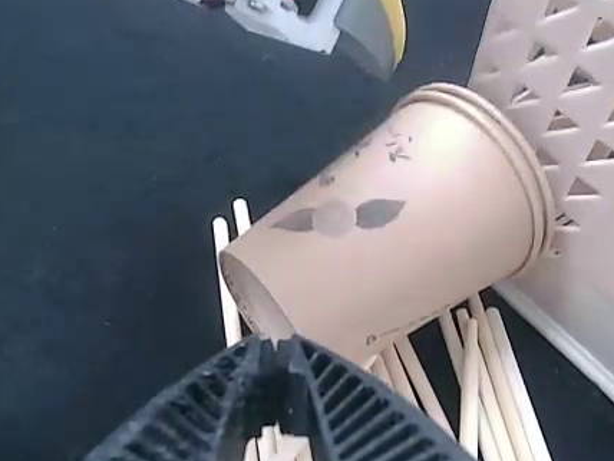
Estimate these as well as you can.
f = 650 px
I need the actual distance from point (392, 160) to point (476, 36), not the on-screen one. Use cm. Approx. 19.3 centimeters.
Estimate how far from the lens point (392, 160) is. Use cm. Approx. 19.9 centimeters.
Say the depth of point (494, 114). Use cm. Approx. 19.8 centimeters.
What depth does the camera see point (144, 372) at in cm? Approx. 22.4 centimeters.
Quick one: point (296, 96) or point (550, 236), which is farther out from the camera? Point (296, 96).
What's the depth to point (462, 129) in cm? Approx. 20.0 centimeters.
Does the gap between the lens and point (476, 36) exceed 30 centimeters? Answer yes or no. Yes.
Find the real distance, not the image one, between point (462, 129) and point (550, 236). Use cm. Approx. 4.6 centimeters.
